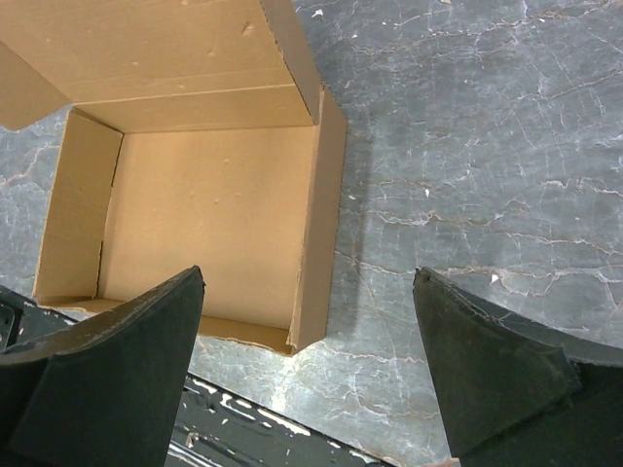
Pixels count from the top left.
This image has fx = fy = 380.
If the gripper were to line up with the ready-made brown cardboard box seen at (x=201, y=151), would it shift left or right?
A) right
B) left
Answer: B) left
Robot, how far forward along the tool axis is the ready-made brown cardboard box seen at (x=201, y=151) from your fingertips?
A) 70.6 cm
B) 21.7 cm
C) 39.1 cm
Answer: B) 21.7 cm
